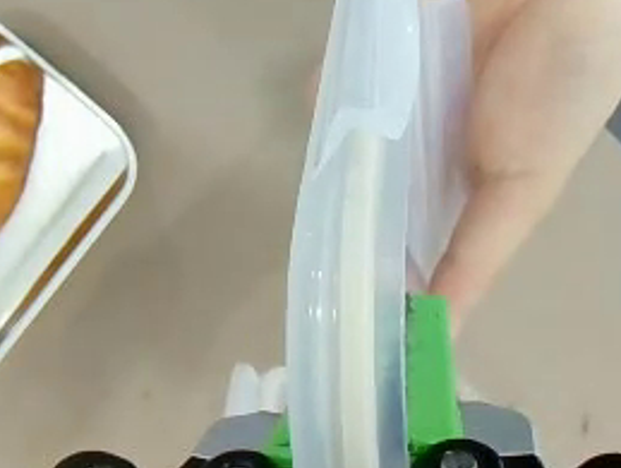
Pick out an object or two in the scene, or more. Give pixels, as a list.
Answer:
- clear lid (358,159)

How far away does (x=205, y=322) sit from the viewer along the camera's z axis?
20.04 inches

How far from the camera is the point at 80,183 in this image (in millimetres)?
491

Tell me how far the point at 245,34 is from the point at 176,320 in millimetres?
170

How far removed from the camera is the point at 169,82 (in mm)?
484

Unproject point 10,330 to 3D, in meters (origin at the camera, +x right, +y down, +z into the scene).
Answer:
(-0.179, 0.058, 0.497)

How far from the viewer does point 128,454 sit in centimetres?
52.6

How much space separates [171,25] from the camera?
478mm

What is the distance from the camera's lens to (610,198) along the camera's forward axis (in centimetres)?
48.9

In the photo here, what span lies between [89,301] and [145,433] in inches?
3.46

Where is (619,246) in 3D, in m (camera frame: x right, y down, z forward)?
(0.183, 0.009, 0.494)

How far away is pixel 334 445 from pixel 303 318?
1.7 cm

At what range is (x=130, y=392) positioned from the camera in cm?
51.8

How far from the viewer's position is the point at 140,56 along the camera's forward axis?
1.579 ft

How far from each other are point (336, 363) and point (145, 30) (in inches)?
15.86
